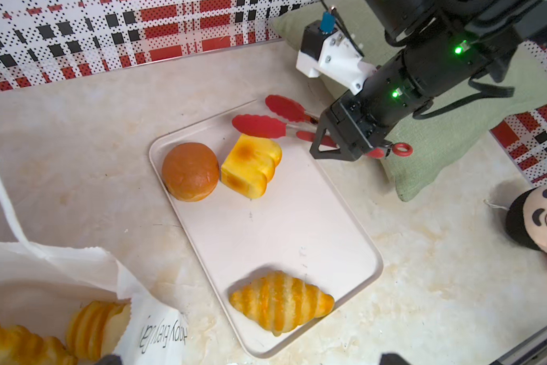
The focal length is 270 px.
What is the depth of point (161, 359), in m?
0.24
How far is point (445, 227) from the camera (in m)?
0.49
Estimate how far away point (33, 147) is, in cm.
44.9
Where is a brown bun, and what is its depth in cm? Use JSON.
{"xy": [190, 164], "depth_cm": 42.2}
